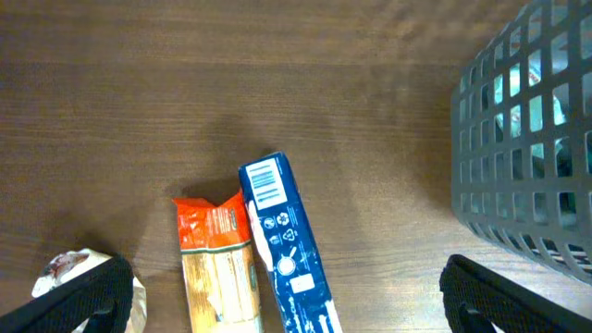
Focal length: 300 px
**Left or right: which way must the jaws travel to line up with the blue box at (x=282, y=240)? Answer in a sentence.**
Relative to the gripper, the blue box at (x=282, y=240) is on the left.

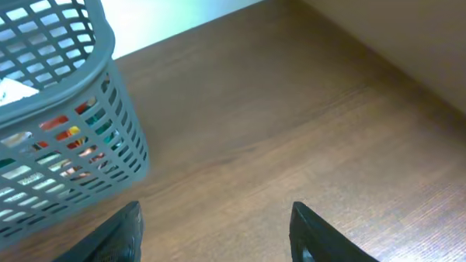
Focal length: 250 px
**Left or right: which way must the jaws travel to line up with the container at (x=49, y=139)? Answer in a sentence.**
Relative to the gripper, the container at (x=49, y=139) is on the left.

